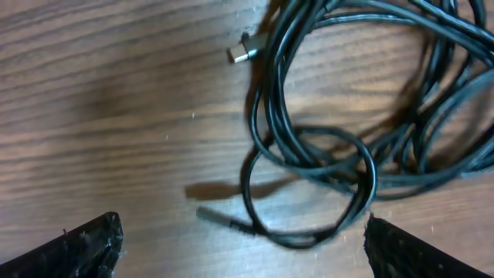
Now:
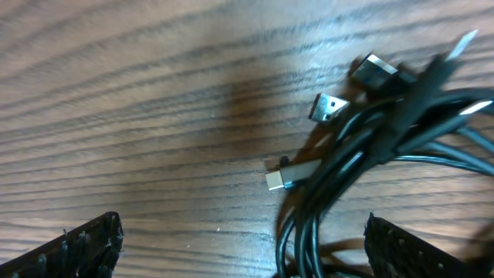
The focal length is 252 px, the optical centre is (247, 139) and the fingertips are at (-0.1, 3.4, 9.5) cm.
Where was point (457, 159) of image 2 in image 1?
[389, 12]
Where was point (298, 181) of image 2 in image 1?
[259, 51]
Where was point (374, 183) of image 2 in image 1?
[324, 50]
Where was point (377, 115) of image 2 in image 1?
out of view
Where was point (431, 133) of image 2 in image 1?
out of view
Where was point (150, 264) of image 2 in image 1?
[133, 162]
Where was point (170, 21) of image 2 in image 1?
out of view
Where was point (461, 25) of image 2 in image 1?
out of view
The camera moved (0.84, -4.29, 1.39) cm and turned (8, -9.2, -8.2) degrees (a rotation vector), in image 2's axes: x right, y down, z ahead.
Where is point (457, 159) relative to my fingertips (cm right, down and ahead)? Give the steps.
Same point in image 1: (389, 12)
Lens distortion: small
Without the rotation = (389, 12) rotated by (-8, 9.2, 8.2) degrees = (454, 67)
Shift in y = 67 - 159 = -92 px
Pixels from centre = 67 - 139 = -72 px
Depth = (focal length * move down - pixels from centre * move ahead) / shift = (252 * (-4.29) - (-72) * 1.39) / (-92) = (-1081.08 - (-100.08)) / (-92) = -981 / (-92) = 10.7 cm
Right of the camera = (x - centre x) * depth / focal length = (457 - 247) * 10.7 / 252 = 8.9 cm
Down from the camera = (y - centre y) * depth / focal length = (159 - 139) * 10.7 / 252 = 0.8 cm
Offset = (right, down, depth) - fingertips = (8.9, 0.8, 10.7) - (-0.1, 3.4, 9.5) = (9.0, -2.6, 1.2) cm
Is that point where the fingertips would close? no
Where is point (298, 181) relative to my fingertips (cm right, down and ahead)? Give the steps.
Same point in image 1: (259, 51)
Lens distortion: small
Without the rotation = (259, 51) rotated by (-8, 9.2, 8.2) degrees = (309, 93)
Shift in y = 93 - 181 = -88 px
Pixels from centre = 93 - 139 = -46 px
Depth = (focal length * move down - pixels from centre * move ahead) / shift = (252 * (-4.29) - (-46) * 1.39) / (-88) = (-1081.08 - (-63.94)) / (-88) = -1017.14 / (-88) = 11.6 cm
Right of the camera = (x - centre x) * depth / focal length = (298 - 247) * 11.6 / 252 = 2.3 cm
Down from the camera = (y - centre y) * depth / focal length = (181 - 139) * 11.6 / 252 = 1.9 cm
Offset = (right, down, depth) - fingertips = (2.3, 1.9, 11.6) - (-0.1, 3.4, 9.5) = (2.4, -1.5, 2.1) cm
Is that point where the fingertips would close? no
